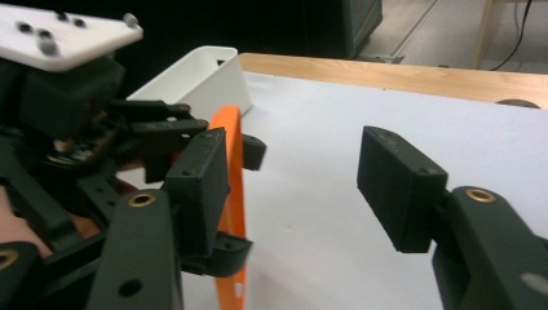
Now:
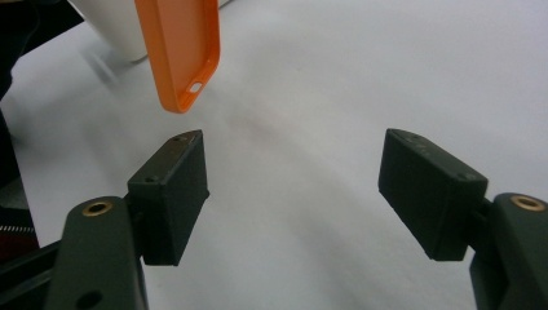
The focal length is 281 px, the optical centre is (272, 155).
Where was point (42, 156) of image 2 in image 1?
out of view
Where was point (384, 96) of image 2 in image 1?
[365, 256]
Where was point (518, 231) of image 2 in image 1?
on the gripper
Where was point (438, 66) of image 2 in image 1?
hidden
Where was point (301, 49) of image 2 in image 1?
[284, 204]
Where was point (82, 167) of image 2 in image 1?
out of view
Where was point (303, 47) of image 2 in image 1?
[285, 200]
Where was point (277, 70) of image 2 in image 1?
[267, 229]
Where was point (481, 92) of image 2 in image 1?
hidden
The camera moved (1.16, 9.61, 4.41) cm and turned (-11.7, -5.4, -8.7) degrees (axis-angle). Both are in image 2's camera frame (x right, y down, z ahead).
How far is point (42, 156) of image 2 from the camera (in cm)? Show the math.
In image 1: out of view, so can't triangulate
Depth ≈ 27.2 cm
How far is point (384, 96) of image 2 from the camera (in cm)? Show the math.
In image 1: (365, 256)
Lens distortion: small
Without the rotation = (365, 256) rotated by (11.7, 5.4, 8.7) degrees = (377, 212)
Disparity in y = 212 - 96 = 116 px
Pixels from centre = 212 - 155 = 57 px
Depth = (focal length * move down - pixels from centre * move ahead) / disparity = (281 * 9.61 - 57 * 4.41) / 116 = (2700.41 - 251.37) / 116 = 2449.04 / 116 = 21.1 cm
